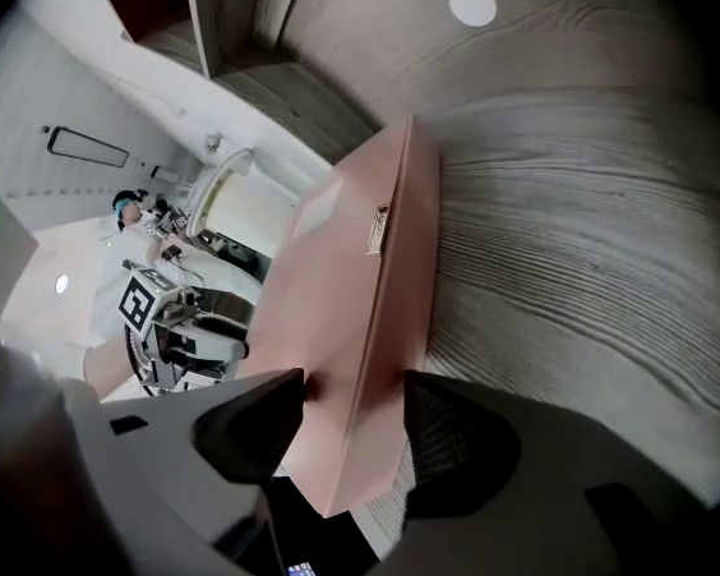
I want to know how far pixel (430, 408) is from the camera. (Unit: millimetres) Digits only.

69

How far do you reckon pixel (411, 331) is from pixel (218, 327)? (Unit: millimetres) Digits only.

289

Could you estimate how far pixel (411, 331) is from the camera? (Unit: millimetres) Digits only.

105

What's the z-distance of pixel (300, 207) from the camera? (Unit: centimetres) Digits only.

21.0

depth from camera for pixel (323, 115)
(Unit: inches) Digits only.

11.6

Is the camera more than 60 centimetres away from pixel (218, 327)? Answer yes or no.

No

